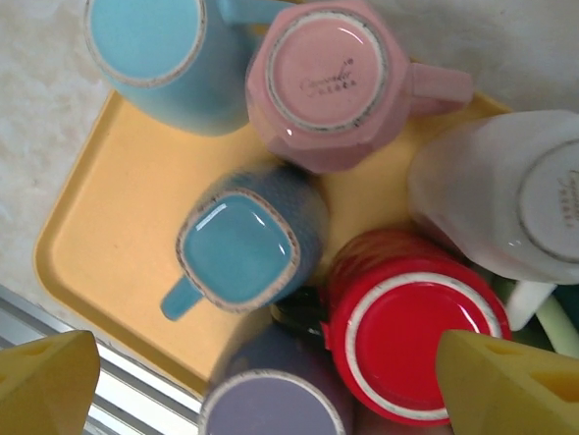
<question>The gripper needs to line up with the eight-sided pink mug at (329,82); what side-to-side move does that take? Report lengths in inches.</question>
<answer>Should be 1.0 inches right.</answer>
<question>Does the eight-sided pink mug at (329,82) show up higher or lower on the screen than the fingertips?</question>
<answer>In the frame, the eight-sided pink mug at (329,82) appears higher than the fingertips.</answer>
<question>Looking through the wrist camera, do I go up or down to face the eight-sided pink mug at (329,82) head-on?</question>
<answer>Shift up, then it points at the eight-sided pink mug at (329,82).</answer>
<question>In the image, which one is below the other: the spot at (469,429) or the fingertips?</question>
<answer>In the image, the spot at (469,429) is below the fingertips.</answer>
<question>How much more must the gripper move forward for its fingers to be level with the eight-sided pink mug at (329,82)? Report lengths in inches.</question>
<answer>It's 3.5 inches.</answer>
